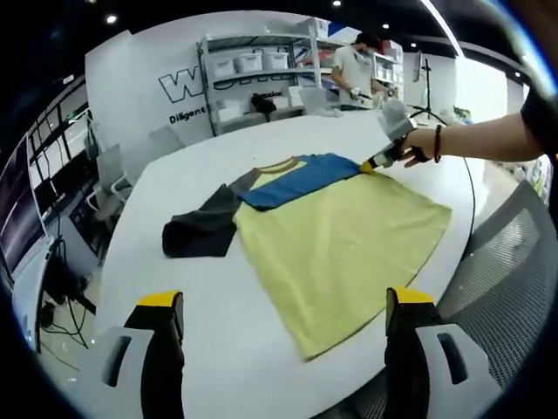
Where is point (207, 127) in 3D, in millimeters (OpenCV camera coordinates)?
(-1083, -1161, 2298)

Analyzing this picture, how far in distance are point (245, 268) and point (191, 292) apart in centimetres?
8.8

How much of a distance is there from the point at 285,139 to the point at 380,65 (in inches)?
156.07

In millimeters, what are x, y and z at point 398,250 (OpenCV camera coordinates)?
(169, 61, 229)

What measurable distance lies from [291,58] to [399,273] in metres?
3.355

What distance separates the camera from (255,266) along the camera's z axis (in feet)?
0.810

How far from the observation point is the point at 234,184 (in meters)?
0.449

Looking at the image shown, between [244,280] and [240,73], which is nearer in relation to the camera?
[244,280]

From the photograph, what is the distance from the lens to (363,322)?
16.1 centimetres

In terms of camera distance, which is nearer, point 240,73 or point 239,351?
point 239,351

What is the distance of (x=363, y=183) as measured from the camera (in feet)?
1.264

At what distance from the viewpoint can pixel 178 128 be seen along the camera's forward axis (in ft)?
6.825

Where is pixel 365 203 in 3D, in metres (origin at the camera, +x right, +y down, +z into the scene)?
(0.157, -0.011, 0.326)

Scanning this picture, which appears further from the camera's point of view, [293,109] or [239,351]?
[293,109]

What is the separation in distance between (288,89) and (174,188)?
2.369 metres

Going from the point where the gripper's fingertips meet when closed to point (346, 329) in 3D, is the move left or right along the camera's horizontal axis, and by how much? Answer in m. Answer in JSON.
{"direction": "right", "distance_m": 0.070}

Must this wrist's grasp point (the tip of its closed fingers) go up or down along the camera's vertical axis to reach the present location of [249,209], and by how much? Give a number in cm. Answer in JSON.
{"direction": "up", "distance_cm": 5.0}

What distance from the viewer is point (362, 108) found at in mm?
1376

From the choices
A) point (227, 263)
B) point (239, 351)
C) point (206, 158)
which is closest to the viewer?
point (239, 351)

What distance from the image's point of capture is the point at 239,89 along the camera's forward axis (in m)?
2.264

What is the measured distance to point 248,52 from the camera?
200.2 centimetres

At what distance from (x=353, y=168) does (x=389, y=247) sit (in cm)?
26.3

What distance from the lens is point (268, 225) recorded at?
1.019 feet

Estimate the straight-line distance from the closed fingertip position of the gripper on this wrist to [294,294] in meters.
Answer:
0.097

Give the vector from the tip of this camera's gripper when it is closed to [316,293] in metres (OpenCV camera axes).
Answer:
(0.042, 0.050, 0.078)

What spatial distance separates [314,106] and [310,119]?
1.111m

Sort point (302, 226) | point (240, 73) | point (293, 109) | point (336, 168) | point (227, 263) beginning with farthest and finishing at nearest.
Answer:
point (293, 109), point (240, 73), point (336, 168), point (302, 226), point (227, 263)
